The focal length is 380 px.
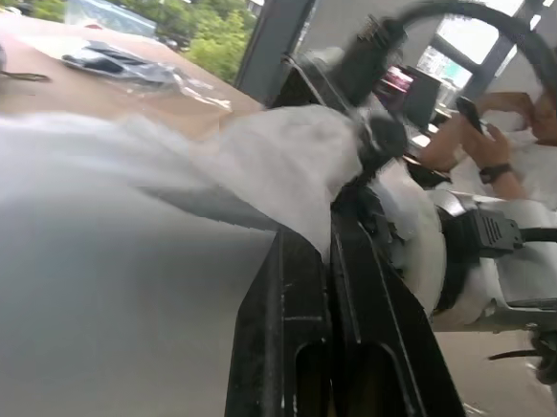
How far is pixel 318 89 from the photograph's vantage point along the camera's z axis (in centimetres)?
13.8

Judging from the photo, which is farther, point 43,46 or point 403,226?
point 43,46

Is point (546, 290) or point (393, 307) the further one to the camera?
point (546, 290)

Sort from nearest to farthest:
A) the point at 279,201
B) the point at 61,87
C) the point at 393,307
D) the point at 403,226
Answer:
the point at 393,307
the point at 279,201
the point at 403,226
the point at 61,87

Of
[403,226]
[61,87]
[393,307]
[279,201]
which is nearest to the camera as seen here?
[393,307]

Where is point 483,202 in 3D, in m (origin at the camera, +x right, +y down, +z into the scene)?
(0.096, -0.003, 0.173)

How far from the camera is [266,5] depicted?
100.0 centimetres

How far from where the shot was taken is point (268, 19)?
1014 mm

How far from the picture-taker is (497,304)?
151 millimetres

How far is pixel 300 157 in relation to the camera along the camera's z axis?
96 millimetres

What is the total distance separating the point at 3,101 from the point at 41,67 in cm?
12.4

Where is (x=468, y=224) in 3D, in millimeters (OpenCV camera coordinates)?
(75, 6, 148)

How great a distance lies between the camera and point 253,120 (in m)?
0.110

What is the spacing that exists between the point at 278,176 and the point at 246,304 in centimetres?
3.6

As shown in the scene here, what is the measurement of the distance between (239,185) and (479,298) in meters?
0.114

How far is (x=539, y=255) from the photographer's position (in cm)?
15.9

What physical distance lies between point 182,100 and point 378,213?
0.473 m

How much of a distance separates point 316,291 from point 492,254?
116 mm

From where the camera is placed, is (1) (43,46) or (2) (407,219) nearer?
(2) (407,219)

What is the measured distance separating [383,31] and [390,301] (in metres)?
0.103

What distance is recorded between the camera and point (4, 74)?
1.249ft

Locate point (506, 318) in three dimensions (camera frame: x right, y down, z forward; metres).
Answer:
(0.097, 0.047, 0.158)

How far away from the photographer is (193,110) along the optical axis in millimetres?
529
